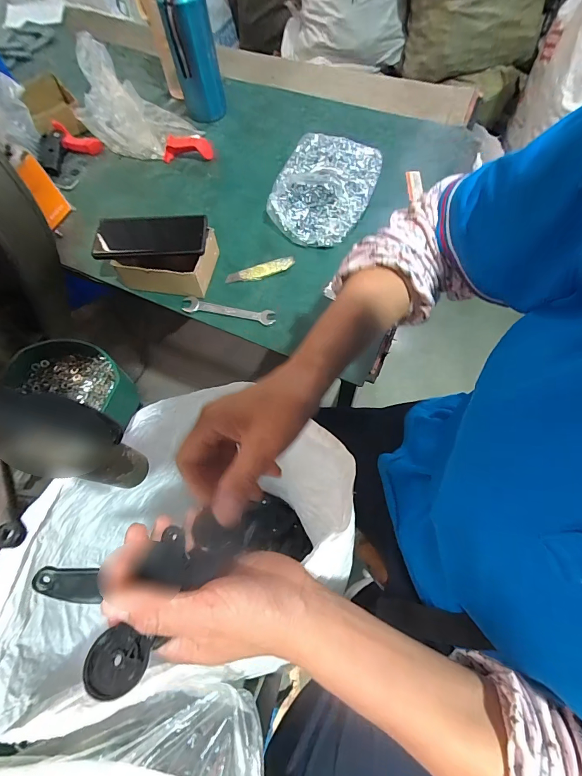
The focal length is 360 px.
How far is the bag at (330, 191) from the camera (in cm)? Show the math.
Edge pixels: (345, 138), (300, 246)
True span across the line of sight ≈ 19.7 cm
Apparent span = √((345 − 300)² + (246 − 138)²) = 117 px
Distance = focal length × true span ÷ apparent span = 360 × 19.7 ÷ 117 = 60.6 cm
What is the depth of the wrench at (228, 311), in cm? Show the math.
Edge pixels: (182, 304), (275, 319)
True span across the line of sight ≈ 13.7 cm
Apparent span = √((275 − 182)² + (319 − 304)²) = 94 px
Distance = focal length × true span ÷ apparent span = 360 × 13.7 ÷ 94 = 52.5 cm
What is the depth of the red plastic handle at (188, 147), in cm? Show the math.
Edge pixels: (164, 150), (213, 148)
True span across the line of sight ≈ 8.7 cm
Apparent span = √((213 − 164)² + (150 − 148)²) = 49 px
Distance = focal length × true span ÷ apparent span = 360 × 8.7 ÷ 49 = 63.9 cm
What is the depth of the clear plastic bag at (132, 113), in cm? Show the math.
Edge pixels: (80, 32), (197, 136)
True span across the line of sight ≈ 26.8 cm
Apparent span = √((197 − 80)² + (136 − 32)²) = 157 px
Distance = focal length × true span ÷ apparent span = 360 × 26.8 ÷ 157 = 61.5 cm
